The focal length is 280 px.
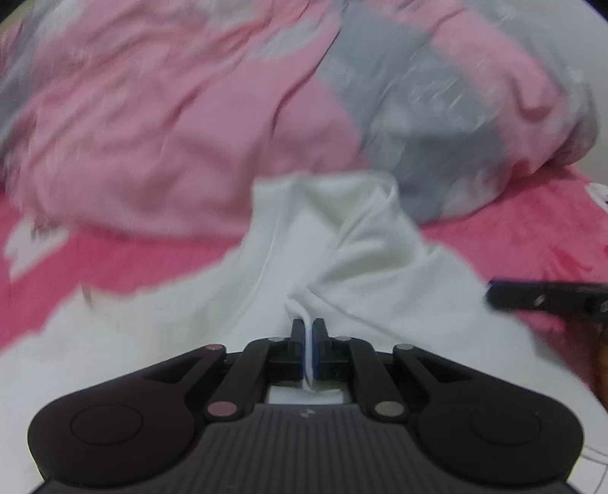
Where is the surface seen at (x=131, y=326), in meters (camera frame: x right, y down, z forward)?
(-0.110, 0.042, 0.151)

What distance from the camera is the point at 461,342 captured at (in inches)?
5.68

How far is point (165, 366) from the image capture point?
0.076m

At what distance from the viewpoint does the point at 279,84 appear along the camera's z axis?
0.205m

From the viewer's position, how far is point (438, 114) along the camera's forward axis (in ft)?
0.629

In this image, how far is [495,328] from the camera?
156mm

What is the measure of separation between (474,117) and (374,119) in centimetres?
9.0

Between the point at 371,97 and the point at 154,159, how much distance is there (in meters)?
0.184

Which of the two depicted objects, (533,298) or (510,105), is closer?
(533,298)

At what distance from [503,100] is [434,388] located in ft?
0.859

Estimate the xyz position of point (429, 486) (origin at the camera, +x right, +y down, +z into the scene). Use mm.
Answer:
(23, 41, 35)

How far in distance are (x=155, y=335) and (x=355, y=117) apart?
20.7cm

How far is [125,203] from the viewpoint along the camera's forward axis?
0.207 metres

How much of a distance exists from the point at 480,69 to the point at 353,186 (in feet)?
0.590

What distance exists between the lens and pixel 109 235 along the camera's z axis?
8.67 inches

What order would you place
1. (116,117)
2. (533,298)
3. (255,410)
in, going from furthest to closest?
(116,117)
(533,298)
(255,410)

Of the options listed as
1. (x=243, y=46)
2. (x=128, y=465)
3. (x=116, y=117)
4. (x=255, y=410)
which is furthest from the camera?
(x=243, y=46)

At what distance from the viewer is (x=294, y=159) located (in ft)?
0.636

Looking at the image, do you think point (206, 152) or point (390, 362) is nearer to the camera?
point (390, 362)

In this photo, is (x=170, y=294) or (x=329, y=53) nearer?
(x=170, y=294)

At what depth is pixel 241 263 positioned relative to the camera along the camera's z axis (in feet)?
0.596

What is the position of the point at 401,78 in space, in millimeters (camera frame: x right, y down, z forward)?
(83, -157, 199)
